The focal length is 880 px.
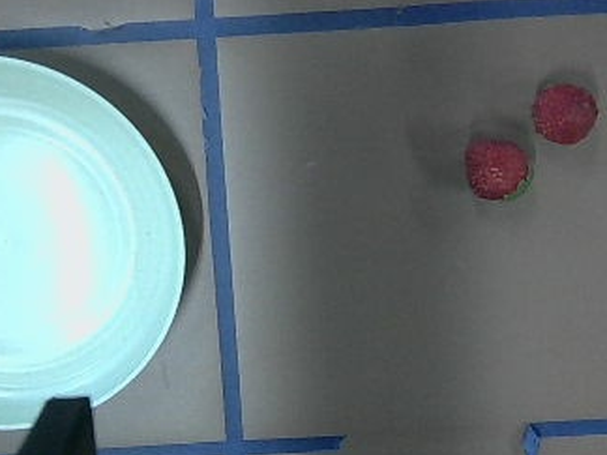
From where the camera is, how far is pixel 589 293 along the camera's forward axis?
491 mm

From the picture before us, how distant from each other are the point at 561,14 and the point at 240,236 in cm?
20.4

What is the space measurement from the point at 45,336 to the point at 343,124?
0.20 meters

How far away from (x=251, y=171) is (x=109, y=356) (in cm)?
12.8

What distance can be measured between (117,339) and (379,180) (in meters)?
0.17

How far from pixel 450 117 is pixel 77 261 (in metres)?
0.21

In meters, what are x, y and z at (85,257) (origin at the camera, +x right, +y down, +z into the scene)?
(-0.118, 0.016, 0.472)

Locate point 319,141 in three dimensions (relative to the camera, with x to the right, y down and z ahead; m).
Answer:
(0.008, -0.046, 0.464)

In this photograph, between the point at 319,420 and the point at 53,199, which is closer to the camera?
the point at 53,199

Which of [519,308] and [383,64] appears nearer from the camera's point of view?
[383,64]

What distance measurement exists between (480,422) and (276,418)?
0.12m

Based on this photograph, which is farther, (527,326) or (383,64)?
(527,326)

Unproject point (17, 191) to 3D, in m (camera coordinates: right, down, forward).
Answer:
(-0.151, -0.019, 0.463)

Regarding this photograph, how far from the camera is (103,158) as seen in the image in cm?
45.5

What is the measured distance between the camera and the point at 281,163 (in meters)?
0.47

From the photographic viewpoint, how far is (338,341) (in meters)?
0.49

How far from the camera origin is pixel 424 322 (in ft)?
1.62

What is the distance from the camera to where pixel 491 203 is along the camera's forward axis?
47.6 cm

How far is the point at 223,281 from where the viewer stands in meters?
0.48

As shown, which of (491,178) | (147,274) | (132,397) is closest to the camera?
(491,178)

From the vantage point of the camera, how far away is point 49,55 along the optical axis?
449mm

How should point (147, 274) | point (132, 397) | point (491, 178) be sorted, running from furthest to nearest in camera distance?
point (132, 397)
point (147, 274)
point (491, 178)

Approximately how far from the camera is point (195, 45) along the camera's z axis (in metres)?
0.45
